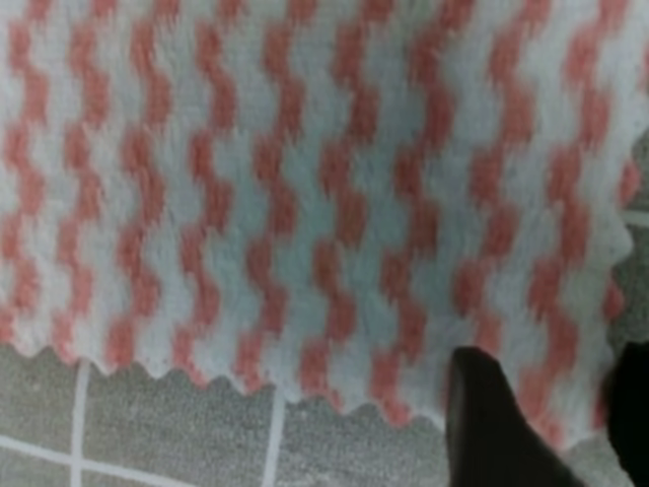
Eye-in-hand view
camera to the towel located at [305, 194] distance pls That's 5.0 in.
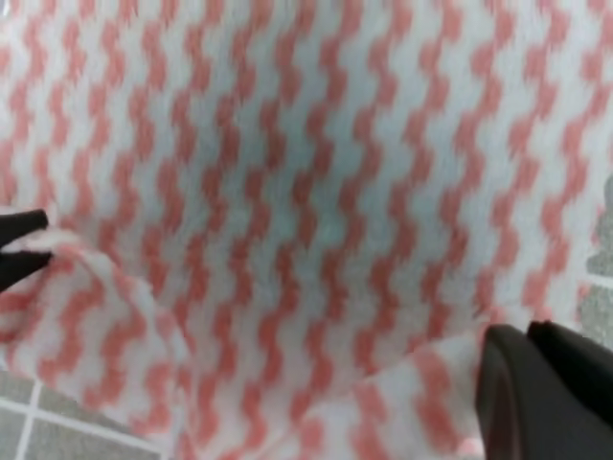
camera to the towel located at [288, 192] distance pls That's 7.0 in.
